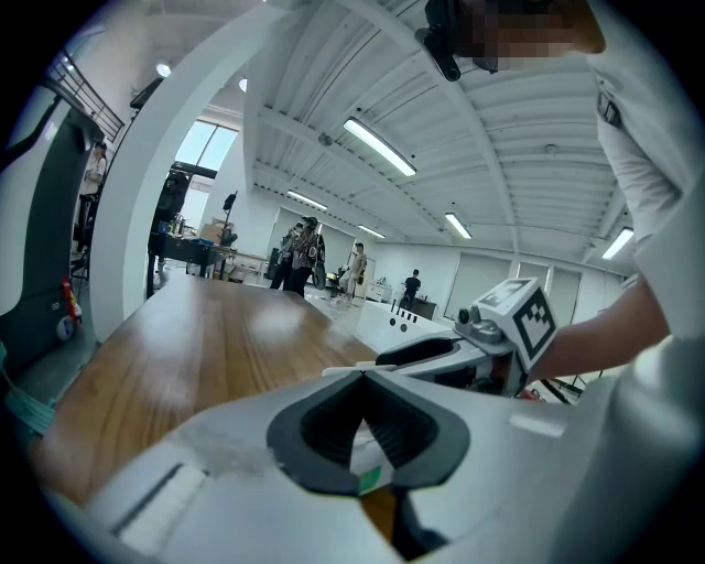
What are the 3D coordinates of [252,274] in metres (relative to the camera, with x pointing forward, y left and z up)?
(4.680, 3.220, 0.311)

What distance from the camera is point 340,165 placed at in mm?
2826

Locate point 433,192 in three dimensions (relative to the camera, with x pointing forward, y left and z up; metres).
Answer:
(2.829, -1.495, 1.806)

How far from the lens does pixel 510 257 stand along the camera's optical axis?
3.372 metres

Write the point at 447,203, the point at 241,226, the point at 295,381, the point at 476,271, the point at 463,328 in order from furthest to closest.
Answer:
the point at 241,226 > the point at 476,271 > the point at 447,203 > the point at 295,381 > the point at 463,328

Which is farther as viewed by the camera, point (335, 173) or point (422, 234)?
point (422, 234)

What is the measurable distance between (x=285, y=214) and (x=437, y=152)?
15.222 feet

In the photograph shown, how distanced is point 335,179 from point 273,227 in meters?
2.842

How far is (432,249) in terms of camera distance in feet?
15.255

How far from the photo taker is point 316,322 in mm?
582

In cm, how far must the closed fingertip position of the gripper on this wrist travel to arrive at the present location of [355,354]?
34.3

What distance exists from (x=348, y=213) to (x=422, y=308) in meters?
3.485

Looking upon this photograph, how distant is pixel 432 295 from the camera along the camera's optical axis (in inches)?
177.54

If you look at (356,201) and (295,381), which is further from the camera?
(356,201)

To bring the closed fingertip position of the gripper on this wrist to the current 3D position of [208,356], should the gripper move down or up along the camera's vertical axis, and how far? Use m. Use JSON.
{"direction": "down", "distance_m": 0.072}

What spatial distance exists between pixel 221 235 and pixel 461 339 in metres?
2.977

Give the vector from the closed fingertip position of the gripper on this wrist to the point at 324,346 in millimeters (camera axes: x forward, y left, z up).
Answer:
(309, 93, -109)

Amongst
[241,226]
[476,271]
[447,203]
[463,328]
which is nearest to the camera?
[463,328]

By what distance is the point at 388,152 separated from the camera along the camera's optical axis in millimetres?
1768

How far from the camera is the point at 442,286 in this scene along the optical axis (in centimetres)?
437.0

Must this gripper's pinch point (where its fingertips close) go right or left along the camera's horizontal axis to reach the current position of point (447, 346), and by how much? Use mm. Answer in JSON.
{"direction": "right", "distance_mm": 109}

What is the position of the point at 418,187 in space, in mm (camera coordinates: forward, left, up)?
(2852, -1189, 1883)

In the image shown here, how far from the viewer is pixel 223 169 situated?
148.28 inches

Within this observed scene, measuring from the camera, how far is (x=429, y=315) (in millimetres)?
4556

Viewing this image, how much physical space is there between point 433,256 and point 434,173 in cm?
270.5

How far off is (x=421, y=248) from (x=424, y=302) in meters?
1.628

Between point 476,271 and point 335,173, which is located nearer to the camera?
point 335,173
